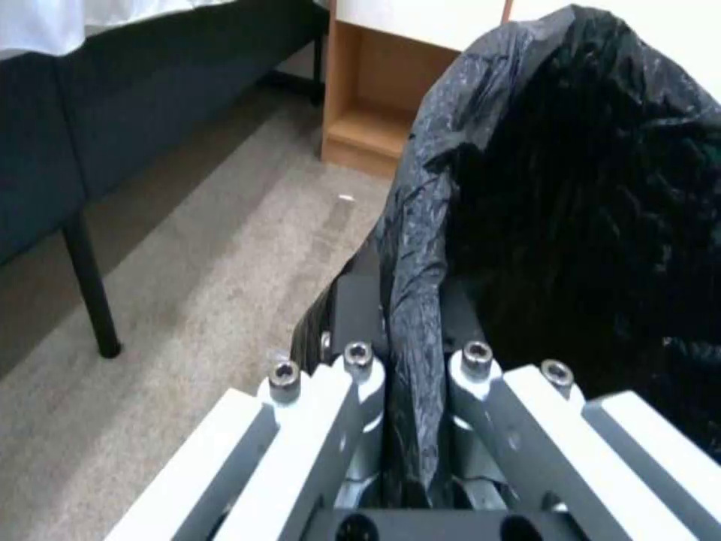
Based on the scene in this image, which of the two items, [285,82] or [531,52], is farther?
[285,82]

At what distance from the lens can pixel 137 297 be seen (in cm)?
60.9

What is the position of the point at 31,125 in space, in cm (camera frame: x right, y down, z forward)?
(-30.7, -10.1, 33.8)

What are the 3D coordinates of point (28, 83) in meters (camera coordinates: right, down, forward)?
(-0.299, -0.126, 0.328)

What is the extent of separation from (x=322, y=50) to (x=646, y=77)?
4.084 ft

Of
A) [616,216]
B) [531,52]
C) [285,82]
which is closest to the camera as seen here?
[531,52]

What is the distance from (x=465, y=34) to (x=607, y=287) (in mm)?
724

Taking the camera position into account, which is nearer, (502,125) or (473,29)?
(502,125)

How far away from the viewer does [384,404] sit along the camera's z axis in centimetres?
10.0

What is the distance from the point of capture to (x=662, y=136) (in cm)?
16.1

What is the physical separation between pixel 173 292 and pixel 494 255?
1.909 feet

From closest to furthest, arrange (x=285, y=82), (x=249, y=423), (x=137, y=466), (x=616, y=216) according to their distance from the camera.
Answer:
(x=249, y=423)
(x=616, y=216)
(x=137, y=466)
(x=285, y=82)

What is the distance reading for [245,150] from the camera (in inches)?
39.00

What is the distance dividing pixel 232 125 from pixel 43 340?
2.253 feet

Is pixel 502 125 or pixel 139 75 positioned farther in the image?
pixel 139 75

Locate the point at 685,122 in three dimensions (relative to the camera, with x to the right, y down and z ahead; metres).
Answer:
(0.139, -0.047, 0.156)

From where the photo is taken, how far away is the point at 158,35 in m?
0.469

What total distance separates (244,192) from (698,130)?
822 mm

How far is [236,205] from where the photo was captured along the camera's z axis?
2.697ft

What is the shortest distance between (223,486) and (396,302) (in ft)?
0.184

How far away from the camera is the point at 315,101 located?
51.26 inches

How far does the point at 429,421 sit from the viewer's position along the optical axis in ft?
0.294

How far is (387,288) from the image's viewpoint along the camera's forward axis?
4.46 inches
